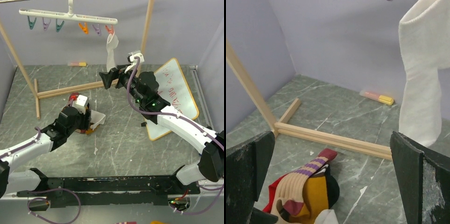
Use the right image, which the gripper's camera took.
If the gripper were to line up with the hanging white sock at <427, 70>, would it shift left or right?
=> right
